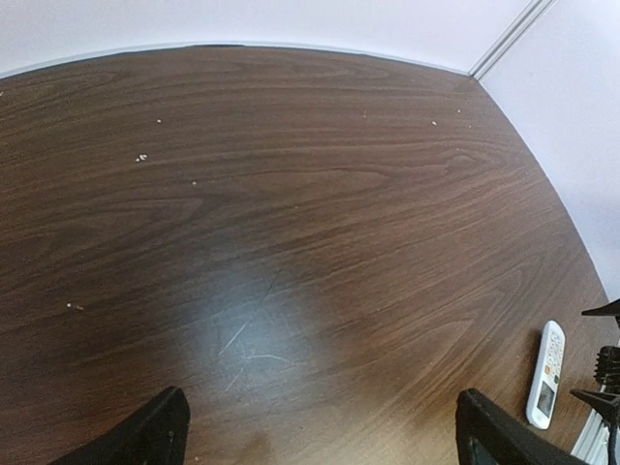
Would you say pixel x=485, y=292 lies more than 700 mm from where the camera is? no
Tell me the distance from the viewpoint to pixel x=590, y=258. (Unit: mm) approximately 538 mm
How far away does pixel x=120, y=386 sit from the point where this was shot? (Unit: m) approximately 0.178 m
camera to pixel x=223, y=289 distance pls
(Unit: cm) approximately 23.8 cm
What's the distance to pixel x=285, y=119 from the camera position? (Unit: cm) approximately 34.1 cm
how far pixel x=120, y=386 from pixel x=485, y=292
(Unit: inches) approximately 14.7 in
